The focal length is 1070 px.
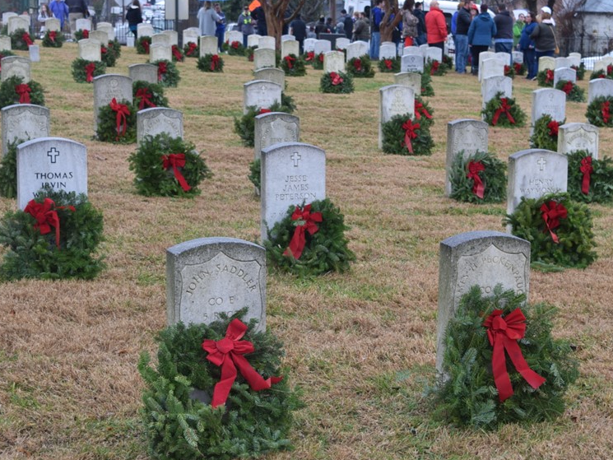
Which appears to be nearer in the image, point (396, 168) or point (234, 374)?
point (234, 374)

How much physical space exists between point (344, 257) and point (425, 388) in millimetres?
3050

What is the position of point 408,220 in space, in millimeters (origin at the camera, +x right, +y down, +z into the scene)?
(1069, -103, 11155)

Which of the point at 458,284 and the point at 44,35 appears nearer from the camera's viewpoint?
the point at 458,284

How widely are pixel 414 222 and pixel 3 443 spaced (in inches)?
251

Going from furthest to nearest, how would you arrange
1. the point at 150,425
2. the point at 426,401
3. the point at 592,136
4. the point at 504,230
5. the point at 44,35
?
the point at 44,35 → the point at 592,136 → the point at 504,230 → the point at 426,401 → the point at 150,425

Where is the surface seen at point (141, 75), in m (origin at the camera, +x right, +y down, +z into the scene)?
(-2.68, -2.52, 17.52)

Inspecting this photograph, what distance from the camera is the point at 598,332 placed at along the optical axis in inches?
283

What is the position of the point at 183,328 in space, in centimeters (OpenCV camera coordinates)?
(-58, 47, 510)

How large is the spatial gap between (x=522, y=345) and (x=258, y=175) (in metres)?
6.28

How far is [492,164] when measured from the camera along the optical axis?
40.5ft

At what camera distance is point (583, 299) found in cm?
806

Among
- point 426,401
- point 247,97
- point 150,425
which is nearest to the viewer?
point 150,425

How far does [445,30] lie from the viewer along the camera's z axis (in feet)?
96.0

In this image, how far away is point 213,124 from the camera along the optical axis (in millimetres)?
17808

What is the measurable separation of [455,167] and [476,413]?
23.2 feet

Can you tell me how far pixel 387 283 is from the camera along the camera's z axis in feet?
27.8

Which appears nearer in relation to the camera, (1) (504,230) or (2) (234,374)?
(2) (234,374)

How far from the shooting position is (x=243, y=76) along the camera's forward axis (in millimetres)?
25362

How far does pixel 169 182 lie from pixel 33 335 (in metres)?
5.12

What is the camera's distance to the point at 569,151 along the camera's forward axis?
1245 cm

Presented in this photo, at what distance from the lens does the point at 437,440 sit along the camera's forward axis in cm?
541

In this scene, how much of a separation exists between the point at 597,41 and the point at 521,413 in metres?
50.9
